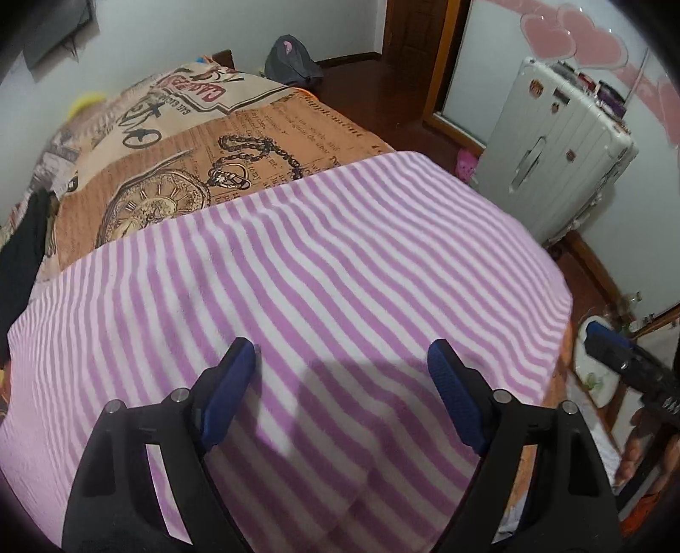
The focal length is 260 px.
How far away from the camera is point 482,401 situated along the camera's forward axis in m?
0.071

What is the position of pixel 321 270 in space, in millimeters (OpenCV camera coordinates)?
(-12, -3, 156)

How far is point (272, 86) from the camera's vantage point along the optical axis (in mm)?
322

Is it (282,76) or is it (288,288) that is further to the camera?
(282,76)

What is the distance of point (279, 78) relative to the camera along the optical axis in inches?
43.81

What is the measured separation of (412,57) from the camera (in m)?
1.364

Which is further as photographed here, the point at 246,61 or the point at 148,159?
the point at 246,61

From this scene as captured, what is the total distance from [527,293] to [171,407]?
22.4 centimetres

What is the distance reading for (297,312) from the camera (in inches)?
5.37

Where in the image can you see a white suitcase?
(553, 152)

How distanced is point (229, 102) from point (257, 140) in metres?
0.110

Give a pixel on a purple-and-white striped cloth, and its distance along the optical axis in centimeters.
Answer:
(323, 263), 16.0 centimeters

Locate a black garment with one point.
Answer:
(24, 255)

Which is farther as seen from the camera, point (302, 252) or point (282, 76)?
point (282, 76)

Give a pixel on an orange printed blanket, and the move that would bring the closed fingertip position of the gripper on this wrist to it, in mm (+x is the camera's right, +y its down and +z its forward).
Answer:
(264, 140), offset (-87, -189, 132)

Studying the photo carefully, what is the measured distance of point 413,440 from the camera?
103 millimetres

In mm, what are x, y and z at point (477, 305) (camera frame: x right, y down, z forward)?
(90, 20, 154)

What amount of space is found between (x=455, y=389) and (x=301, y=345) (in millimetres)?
75

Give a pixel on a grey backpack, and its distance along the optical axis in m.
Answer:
(291, 60), 1.070 m

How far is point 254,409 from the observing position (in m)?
0.106

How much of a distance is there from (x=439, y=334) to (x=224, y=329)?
0.385ft

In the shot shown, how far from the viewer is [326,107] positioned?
315mm
